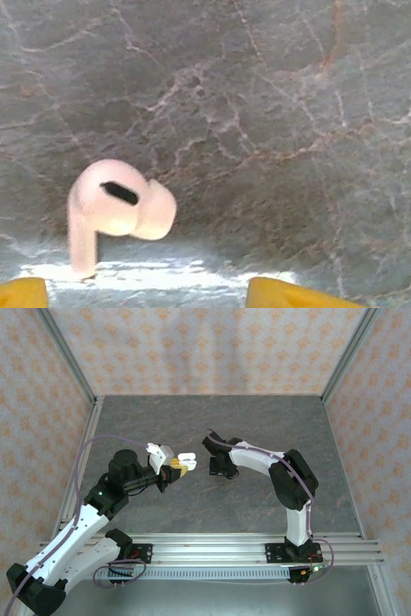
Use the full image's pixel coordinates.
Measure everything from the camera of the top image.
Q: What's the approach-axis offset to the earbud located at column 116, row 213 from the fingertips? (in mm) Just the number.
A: 17
